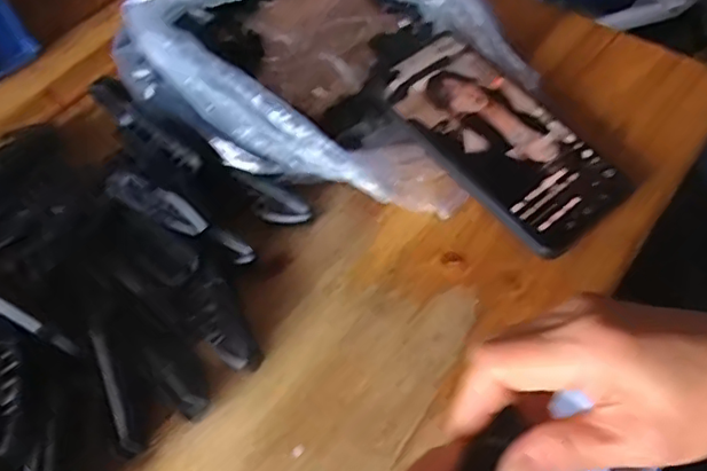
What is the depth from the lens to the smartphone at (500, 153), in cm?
40.4
